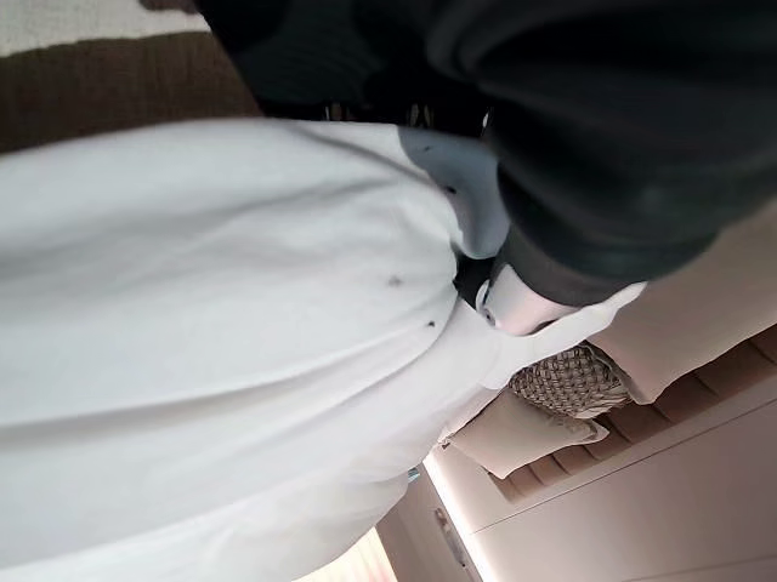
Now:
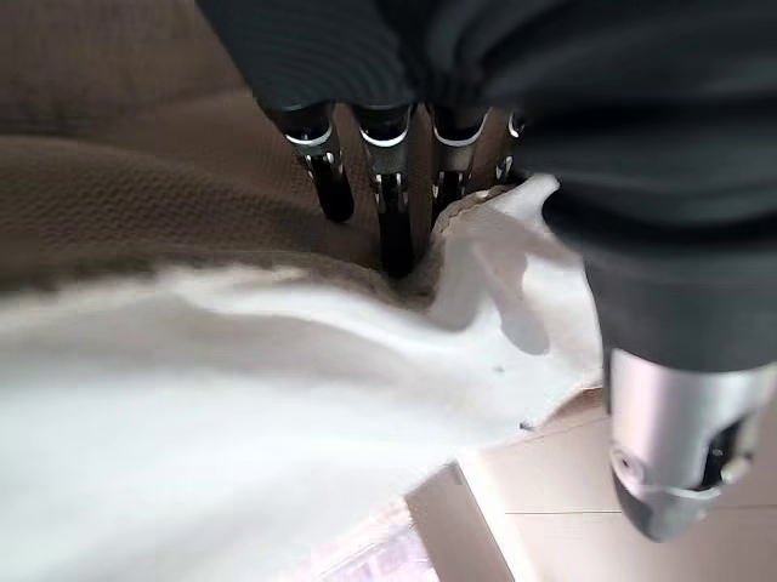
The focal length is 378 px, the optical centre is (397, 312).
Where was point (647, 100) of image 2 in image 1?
on the gripper
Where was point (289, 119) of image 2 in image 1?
moved
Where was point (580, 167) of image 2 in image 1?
on the gripper
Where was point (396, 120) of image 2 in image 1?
moved
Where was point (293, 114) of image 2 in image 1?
moved
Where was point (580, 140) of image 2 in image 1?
on the gripper
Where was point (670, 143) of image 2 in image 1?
on the gripper
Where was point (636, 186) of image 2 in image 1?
on the gripper
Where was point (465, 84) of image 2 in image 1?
on the gripper
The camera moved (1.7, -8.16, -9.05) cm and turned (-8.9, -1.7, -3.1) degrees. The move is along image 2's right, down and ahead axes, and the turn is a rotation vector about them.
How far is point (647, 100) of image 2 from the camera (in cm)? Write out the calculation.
Same point in image 1: it moves with the camera, so can't triangulate
Depth by eye ≈ 6.1 cm
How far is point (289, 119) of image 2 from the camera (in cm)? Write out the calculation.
Same point in image 1: it moved, so can't triangulate
Depth by eye ≈ 10.7 cm
